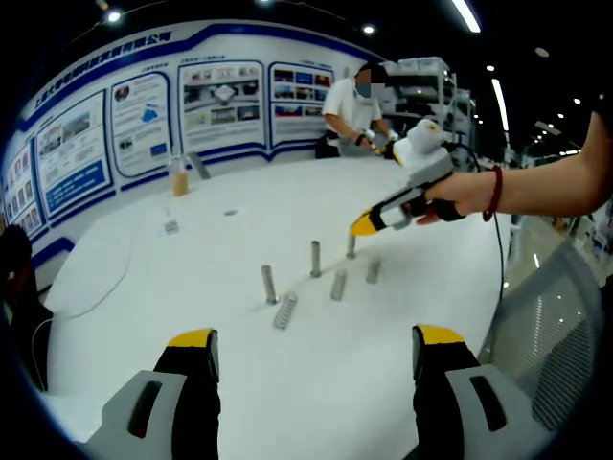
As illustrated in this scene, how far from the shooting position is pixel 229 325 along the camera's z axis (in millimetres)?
224

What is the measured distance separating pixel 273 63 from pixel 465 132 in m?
3.088

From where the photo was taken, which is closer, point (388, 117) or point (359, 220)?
point (359, 220)

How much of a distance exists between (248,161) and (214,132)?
54.1cm

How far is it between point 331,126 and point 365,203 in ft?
3.524

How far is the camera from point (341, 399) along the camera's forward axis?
14.5cm

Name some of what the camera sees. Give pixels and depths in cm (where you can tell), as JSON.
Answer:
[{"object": "mesh chair", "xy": [566, 355]}, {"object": "person", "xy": [349, 106], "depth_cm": 127.6}]

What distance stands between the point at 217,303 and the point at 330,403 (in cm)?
19.9

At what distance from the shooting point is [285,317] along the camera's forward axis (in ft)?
0.761

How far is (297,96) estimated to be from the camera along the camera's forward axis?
82.13 inches

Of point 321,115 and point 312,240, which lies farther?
point 321,115

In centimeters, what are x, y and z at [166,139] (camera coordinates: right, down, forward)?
(-145.0, -95.6, 148.3)

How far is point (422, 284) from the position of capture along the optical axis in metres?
0.278

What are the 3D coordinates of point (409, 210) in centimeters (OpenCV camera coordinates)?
(13.1, -3.3, 24.8)

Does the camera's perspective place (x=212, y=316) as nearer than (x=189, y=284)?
Yes

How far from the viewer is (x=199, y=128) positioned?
1.654 metres

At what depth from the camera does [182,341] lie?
78 millimetres

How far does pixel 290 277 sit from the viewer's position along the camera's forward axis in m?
0.307
